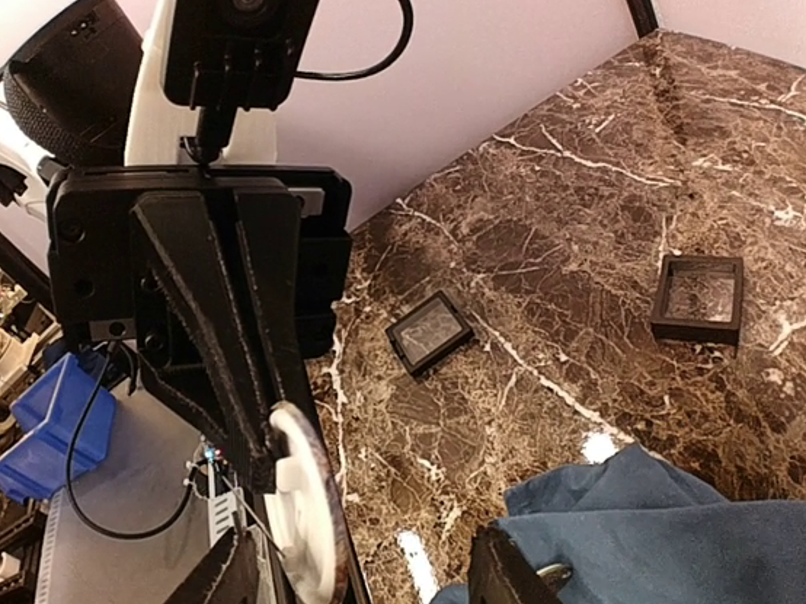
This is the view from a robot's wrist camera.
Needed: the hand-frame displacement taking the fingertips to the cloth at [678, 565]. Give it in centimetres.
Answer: 15.0 cm right, 10.6 cm down, 4.8 cm forward
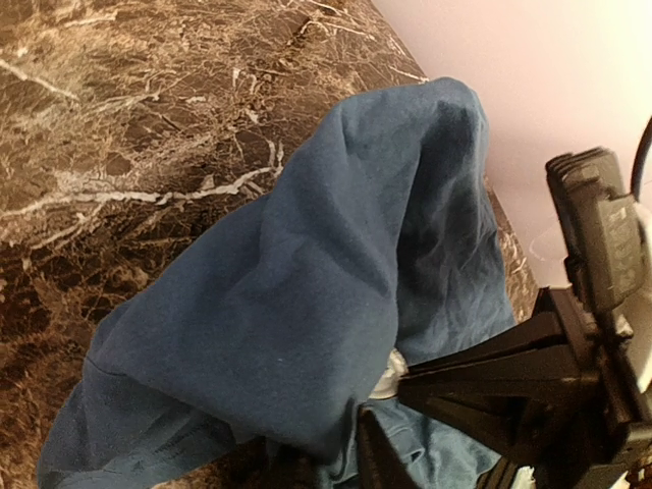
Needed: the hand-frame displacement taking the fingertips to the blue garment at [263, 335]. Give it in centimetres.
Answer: 2.2 cm left, 1.4 cm up, 2.7 cm forward
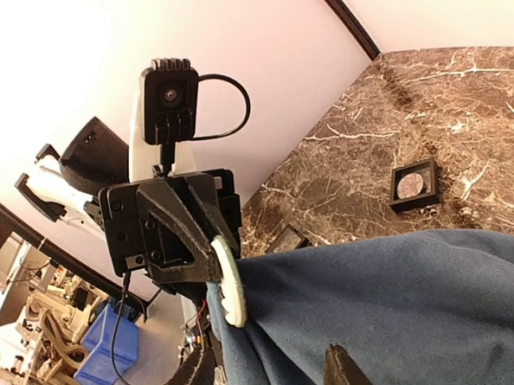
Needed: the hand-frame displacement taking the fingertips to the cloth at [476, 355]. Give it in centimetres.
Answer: 14.4 cm right, 7.1 cm down, 3.3 cm forward
